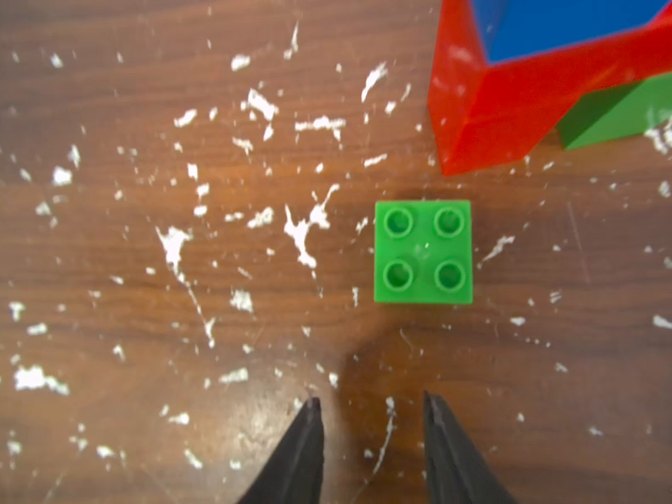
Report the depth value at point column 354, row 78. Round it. Roughly 12 cm.
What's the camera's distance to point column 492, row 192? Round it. Estimated at 11 cm.
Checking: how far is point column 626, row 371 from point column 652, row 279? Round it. The distance is about 3 cm.
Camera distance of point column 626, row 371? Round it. Approximately 9 cm.
